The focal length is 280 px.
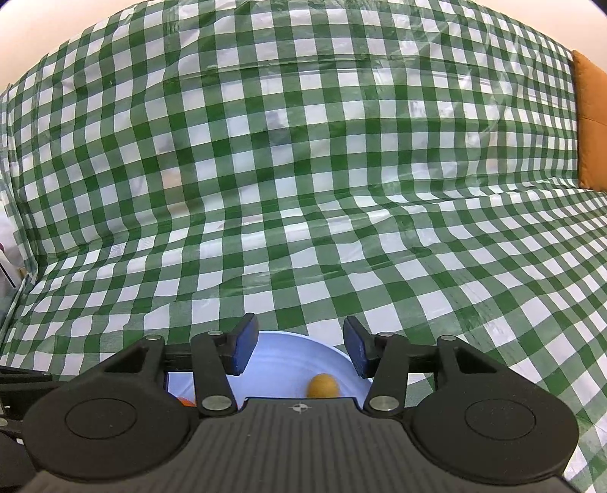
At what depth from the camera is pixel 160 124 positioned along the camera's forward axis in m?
0.354

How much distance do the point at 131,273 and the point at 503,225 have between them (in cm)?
57.6

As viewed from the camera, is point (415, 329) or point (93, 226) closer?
point (415, 329)

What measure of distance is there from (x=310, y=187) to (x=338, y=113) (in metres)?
0.128

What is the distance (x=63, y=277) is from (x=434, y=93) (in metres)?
0.710

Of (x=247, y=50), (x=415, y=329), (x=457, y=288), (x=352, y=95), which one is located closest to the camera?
(x=415, y=329)

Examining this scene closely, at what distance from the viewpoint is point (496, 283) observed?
27.5cm

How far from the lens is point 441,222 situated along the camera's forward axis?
14.87 inches

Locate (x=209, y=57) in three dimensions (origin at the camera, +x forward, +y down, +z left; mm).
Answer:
(327, -289, 135)

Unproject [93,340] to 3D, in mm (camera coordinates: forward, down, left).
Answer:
(255, 102, 243)

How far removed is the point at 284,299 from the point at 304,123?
0.266 metres

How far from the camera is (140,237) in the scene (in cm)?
41.4

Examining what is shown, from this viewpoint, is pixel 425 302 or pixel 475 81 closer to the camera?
pixel 425 302

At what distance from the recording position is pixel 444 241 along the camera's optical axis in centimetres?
35.1

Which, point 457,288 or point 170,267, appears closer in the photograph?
point 457,288

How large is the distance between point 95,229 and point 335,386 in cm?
45.5

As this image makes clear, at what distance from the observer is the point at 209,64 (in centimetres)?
33.3

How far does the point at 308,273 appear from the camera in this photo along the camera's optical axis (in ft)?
1.064

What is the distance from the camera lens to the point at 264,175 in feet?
1.387

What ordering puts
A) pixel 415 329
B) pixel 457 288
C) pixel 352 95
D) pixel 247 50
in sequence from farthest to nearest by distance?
pixel 352 95
pixel 247 50
pixel 457 288
pixel 415 329

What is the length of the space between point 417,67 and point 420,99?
0.059 m

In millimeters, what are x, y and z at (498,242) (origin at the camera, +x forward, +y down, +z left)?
(342, -17, -287)

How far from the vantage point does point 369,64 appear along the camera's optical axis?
1.204ft
